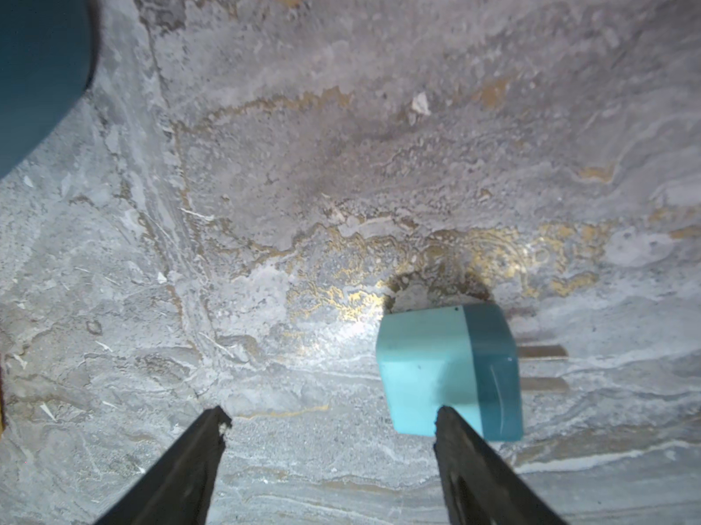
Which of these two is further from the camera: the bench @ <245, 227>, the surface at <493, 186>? the bench @ <245, 227>
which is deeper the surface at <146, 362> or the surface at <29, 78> the surface at <146, 362>
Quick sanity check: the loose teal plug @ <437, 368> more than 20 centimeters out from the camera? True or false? false
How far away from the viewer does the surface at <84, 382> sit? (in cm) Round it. around 20 centimeters
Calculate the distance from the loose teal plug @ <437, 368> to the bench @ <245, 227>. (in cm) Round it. around 9 centimeters
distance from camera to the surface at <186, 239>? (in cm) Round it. around 14 centimeters
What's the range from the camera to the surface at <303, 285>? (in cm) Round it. around 13 centimeters
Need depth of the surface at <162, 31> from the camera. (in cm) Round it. around 10 centimeters
